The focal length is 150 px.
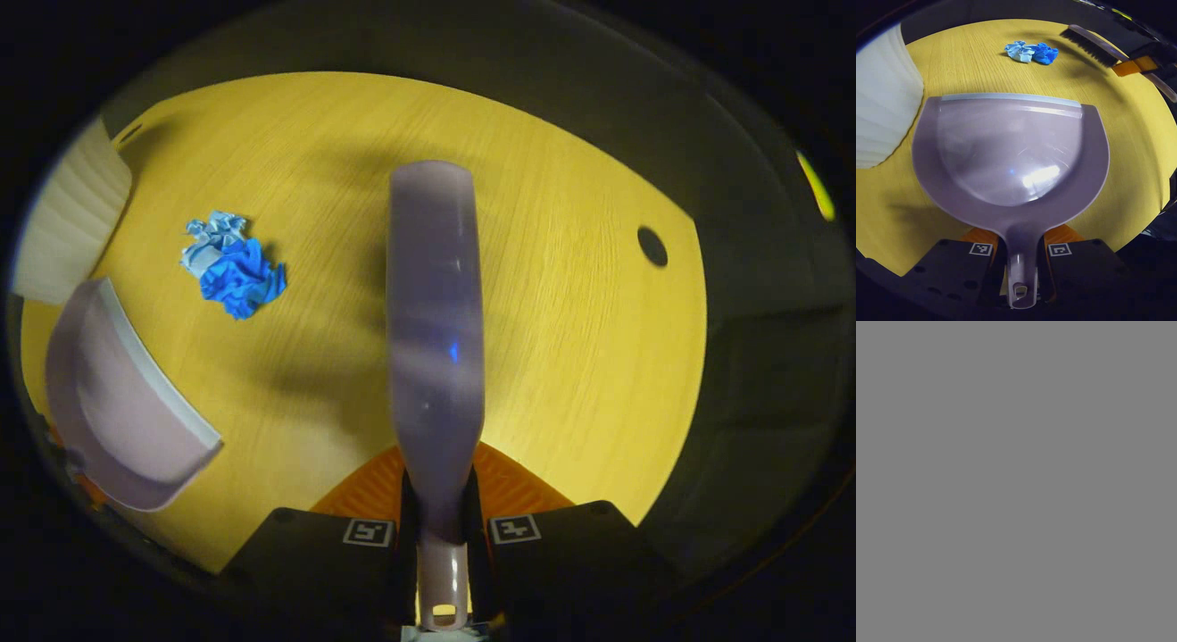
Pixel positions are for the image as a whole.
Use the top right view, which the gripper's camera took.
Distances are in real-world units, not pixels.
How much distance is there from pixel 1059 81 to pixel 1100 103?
84 millimetres

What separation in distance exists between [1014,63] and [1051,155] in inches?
7.40

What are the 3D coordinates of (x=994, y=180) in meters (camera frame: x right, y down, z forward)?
(-0.024, 0.025, 0.155)

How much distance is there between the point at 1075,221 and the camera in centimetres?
17.7

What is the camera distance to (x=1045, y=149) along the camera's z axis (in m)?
0.17

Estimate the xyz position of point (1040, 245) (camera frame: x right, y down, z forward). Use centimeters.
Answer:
(1.8, 7.1, 8.7)

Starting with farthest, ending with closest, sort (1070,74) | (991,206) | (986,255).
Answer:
(1070,74) → (991,206) → (986,255)

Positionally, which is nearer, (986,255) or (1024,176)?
(986,255)

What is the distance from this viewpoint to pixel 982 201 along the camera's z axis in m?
0.14

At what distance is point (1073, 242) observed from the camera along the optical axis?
0.07m

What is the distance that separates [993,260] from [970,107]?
6.91 inches

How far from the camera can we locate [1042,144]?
167 mm

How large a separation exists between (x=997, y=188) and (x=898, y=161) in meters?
0.17

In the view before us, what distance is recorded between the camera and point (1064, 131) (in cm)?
16.9

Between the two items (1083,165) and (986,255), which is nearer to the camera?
(986,255)

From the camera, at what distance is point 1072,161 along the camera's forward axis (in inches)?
6.48

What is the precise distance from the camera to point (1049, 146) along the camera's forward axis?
0.17 meters

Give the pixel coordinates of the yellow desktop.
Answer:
(1136, 147)
